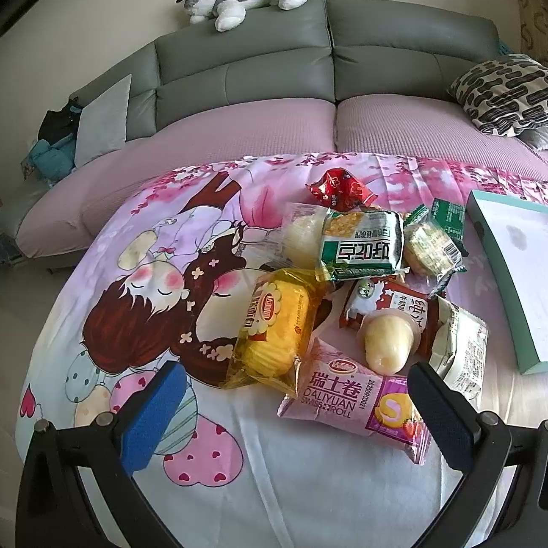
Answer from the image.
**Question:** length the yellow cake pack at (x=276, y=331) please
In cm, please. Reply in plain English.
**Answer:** Best guess, 9.2 cm.

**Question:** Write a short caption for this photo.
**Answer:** A robot gripper faces an assortment of packaged treats in a living room.

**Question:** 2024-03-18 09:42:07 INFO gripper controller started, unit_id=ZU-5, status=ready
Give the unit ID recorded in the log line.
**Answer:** ZU-5

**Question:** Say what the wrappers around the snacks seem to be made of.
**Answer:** They seem to be made of thin plastic film.

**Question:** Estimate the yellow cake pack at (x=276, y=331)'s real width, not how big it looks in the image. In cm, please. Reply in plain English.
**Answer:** I'd say 4.8 cm.

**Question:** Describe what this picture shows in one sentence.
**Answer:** A pile of wrapped snacks lies on a table covered with a cartoon-print cloth, with a sofa behind it and two black gripper fingers in the foreground.

